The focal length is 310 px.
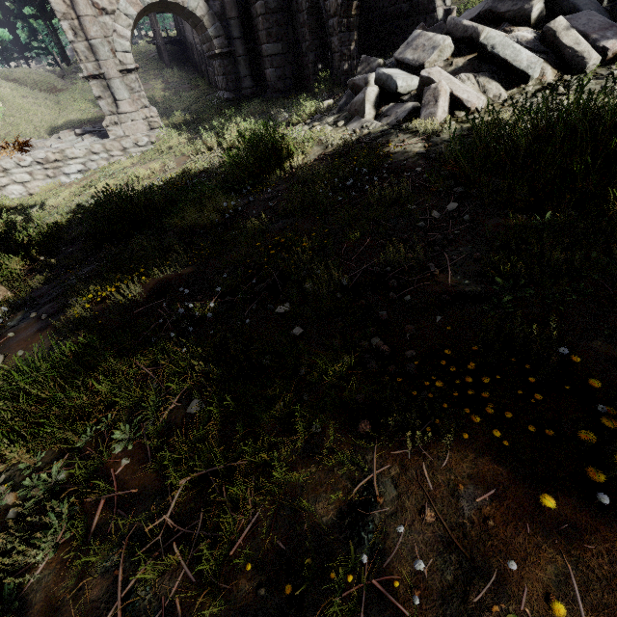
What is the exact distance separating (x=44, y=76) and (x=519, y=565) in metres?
37.6

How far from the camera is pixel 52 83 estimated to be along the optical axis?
24.5 metres

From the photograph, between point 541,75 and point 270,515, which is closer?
point 270,515

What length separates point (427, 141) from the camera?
4.57 m

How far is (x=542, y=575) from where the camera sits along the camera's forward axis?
112cm

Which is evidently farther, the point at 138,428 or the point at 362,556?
the point at 138,428

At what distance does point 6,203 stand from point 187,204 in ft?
40.9

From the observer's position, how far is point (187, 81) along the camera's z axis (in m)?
24.8

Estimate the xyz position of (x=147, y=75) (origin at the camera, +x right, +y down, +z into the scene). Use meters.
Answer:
(-13.84, -19.95, 26.44)

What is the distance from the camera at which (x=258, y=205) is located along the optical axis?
4711 mm

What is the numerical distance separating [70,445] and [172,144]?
12.3 meters

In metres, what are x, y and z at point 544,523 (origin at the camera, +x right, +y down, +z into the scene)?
(0.93, 0.85, 1.21)

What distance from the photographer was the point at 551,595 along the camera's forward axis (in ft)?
3.55

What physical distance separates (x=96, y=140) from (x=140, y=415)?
1596 cm

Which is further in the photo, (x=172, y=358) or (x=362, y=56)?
(x=362, y=56)

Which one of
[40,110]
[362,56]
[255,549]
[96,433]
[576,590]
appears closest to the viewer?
[576,590]

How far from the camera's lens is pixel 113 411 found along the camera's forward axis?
8.34ft

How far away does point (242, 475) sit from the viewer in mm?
1764

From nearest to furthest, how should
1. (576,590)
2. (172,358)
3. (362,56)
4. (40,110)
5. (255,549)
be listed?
(576,590), (255,549), (172,358), (362,56), (40,110)

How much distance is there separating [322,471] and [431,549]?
57 centimetres

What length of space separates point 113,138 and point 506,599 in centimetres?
1766

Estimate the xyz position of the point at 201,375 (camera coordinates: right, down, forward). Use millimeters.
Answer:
(-836, 521, 2400)

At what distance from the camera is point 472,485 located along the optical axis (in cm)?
137
